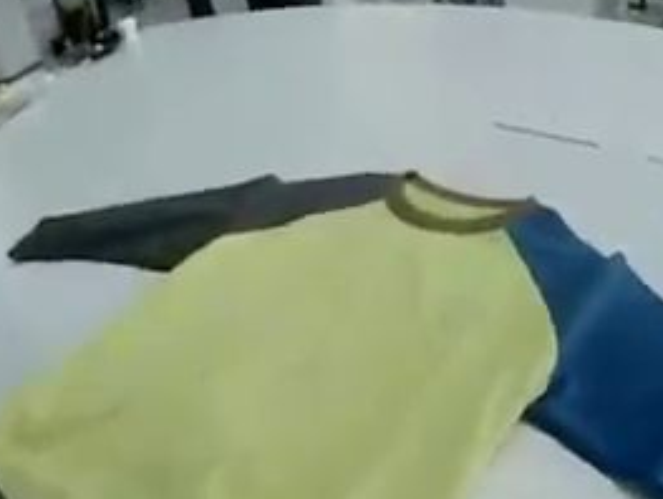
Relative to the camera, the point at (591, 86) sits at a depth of 63 centimeters.
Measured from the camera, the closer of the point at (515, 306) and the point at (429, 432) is the point at (429, 432).
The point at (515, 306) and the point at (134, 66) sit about 120 centimeters from each other.
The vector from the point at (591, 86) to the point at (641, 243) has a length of 35 centimeters.
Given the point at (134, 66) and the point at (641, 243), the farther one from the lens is the point at (134, 66).
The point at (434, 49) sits 84 centimeters from the camera.
